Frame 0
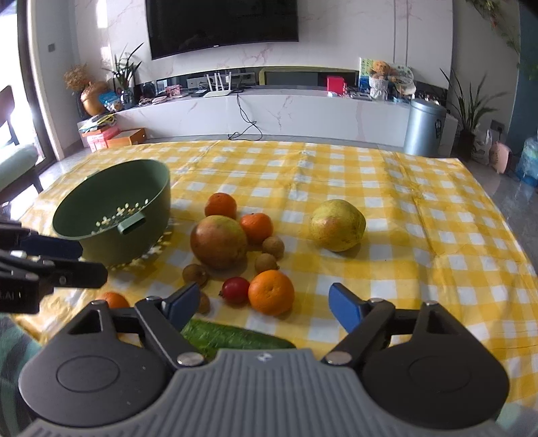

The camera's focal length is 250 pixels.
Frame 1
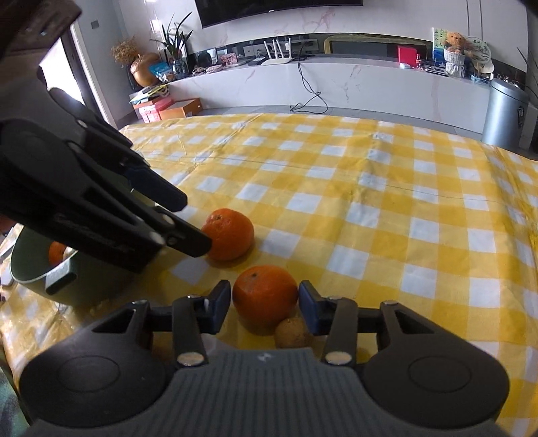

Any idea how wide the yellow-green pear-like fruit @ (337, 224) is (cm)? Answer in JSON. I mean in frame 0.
{"answer_cm": 6.9}

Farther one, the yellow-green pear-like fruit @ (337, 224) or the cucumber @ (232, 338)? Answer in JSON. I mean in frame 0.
{"answer": "yellow-green pear-like fruit"}

